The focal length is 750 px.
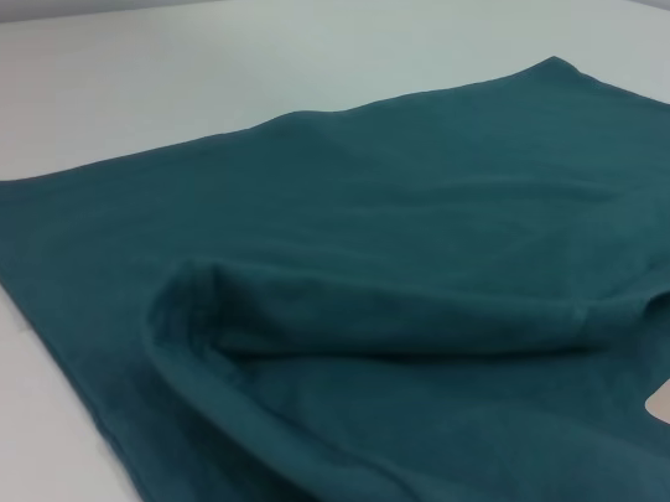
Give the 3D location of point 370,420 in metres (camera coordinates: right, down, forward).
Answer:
(0.014, 0.066, 0.297)

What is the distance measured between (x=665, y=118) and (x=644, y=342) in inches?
12.45

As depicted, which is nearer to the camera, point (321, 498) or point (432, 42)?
point (321, 498)

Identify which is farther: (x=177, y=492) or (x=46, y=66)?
(x=46, y=66)

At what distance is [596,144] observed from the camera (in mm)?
550

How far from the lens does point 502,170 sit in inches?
20.10

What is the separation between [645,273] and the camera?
1.312 ft

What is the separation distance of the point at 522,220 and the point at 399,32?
442mm

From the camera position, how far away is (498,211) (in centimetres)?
45.7

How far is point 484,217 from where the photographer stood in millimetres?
451

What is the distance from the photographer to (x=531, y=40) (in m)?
0.813

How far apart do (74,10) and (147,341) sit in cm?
64.6

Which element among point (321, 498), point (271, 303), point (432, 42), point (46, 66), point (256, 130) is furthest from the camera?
point (432, 42)

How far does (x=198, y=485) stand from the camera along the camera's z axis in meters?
0.264

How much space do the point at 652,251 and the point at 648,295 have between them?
0.195 feet

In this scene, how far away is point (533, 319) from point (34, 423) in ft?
0.682

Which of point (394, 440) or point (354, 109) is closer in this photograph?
point (394, 440)

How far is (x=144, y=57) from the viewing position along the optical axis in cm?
71.5

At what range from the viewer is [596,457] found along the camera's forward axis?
11.08 inches

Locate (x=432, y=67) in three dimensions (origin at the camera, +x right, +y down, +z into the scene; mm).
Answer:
(92, -173, 714)

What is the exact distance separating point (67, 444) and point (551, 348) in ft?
0.669

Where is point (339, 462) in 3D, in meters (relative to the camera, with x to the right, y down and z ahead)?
(0.002, 0.075, 0.269)

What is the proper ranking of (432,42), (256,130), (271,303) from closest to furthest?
(271,303)
(256,130)
(432,42)
